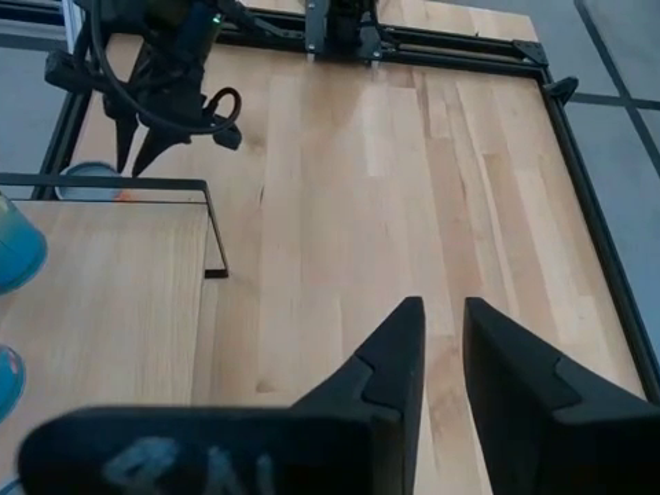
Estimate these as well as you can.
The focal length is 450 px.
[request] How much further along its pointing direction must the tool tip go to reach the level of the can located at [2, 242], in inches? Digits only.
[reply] 7.3
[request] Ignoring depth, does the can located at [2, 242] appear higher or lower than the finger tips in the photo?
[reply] higher
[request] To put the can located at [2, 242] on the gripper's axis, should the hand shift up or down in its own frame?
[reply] down
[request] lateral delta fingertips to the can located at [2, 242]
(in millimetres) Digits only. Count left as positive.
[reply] +281
